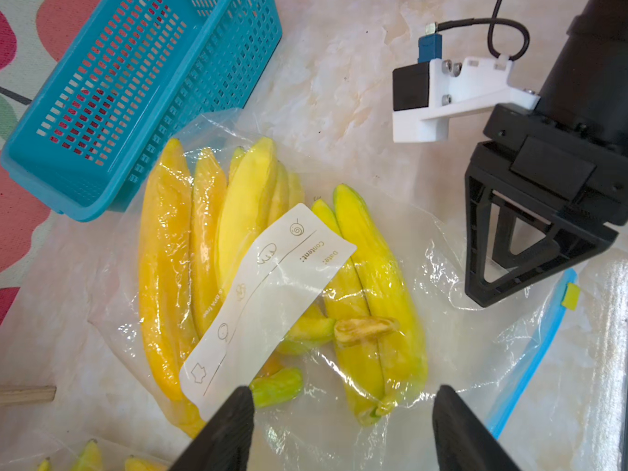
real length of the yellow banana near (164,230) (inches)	6.6
